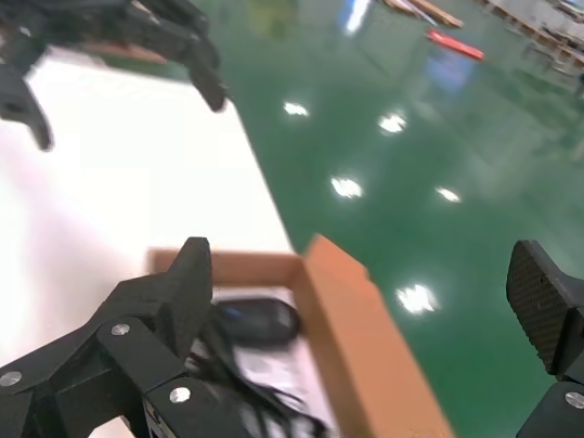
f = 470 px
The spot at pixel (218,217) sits 64.5cm from the camera.
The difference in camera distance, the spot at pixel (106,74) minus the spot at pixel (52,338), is 36.6cm.
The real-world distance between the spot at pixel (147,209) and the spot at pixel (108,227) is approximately 5.6cm.
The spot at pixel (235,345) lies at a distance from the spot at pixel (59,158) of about 35.2cm.
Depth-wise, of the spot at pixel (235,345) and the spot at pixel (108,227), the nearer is the spot at pixel (235,345).
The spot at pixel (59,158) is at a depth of 64.5cm.
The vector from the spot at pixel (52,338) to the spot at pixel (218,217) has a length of 25.0cm.
